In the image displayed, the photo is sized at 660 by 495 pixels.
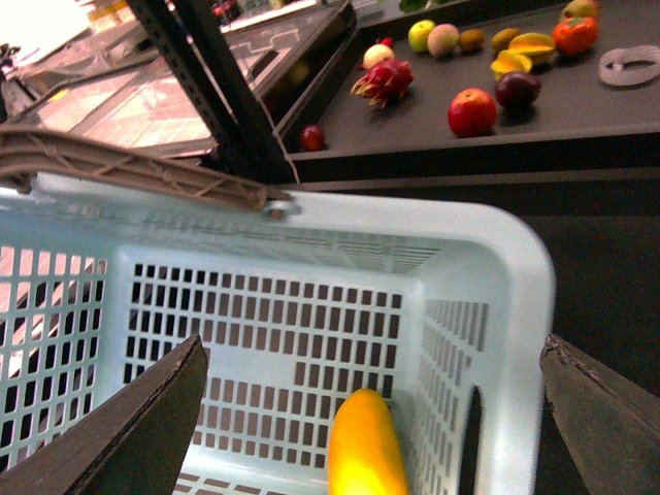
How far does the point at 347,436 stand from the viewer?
1.075 feet

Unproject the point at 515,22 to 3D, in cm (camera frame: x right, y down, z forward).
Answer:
(49.3, -61.5, 108.6)

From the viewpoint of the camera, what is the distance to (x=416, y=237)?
188mm

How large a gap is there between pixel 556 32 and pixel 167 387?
1100mm

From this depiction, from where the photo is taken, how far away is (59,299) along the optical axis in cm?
36.7

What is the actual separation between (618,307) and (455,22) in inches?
40.10

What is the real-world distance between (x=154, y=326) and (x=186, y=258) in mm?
80

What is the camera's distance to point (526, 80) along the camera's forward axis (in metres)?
0.806

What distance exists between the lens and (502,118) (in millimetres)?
842

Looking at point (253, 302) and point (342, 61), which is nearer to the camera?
point (253, 302)

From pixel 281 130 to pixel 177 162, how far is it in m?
0.883

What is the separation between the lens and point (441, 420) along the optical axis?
0.870ft

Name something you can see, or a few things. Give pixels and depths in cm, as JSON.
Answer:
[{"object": "mango", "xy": [363, 448], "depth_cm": 31.2}, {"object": "black post", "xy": [222, 102], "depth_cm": 79.5}]

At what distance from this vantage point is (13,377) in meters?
0.331

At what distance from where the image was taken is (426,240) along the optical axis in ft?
0.639

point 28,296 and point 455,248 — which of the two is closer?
point 455,248

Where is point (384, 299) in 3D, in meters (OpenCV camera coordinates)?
(0.050, 0.044, 0.388)
